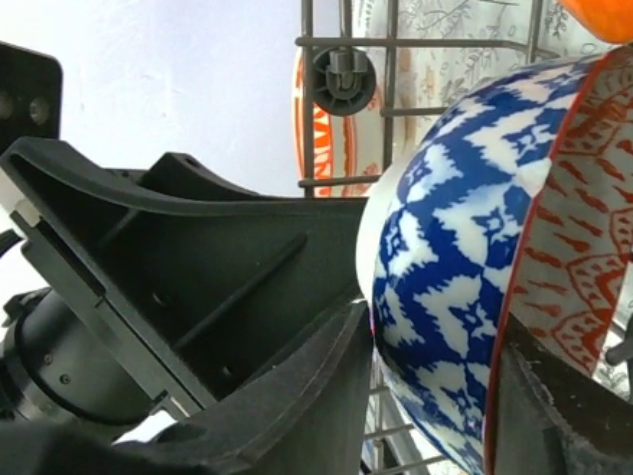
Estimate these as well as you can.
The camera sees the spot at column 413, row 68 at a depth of 38.4 cm.
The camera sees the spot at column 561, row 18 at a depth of 22.9 cm.
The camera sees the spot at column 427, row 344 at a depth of 11.9 cm.
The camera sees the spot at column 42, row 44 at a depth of 55.1 cm.
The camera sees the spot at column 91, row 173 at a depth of 19.7 cm.
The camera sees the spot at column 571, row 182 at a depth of 17.0 cm.
